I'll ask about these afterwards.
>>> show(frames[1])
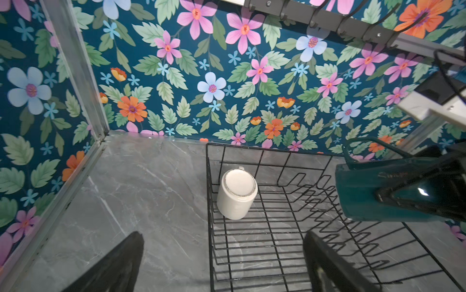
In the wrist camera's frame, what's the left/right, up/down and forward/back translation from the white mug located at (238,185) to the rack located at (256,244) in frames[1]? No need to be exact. Right 0.04 m / down 0.13 m / forward 0.02 m.
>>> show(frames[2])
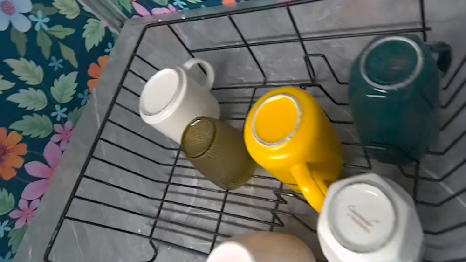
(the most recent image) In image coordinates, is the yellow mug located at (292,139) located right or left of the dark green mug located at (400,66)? Left.
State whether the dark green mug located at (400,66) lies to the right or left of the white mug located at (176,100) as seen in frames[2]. Right.
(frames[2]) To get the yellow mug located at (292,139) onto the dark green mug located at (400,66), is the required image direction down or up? Up.
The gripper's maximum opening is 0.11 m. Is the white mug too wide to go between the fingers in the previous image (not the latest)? No.
